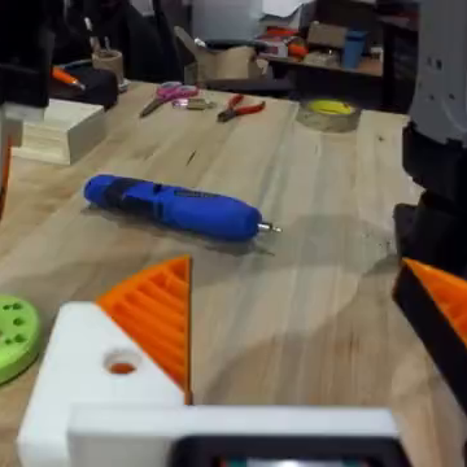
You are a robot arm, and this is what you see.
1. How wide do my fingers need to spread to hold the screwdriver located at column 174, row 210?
Around 1.8 inches
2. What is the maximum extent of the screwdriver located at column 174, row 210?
Around 8.8 inches
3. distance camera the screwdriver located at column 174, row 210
Around 19.7 inches
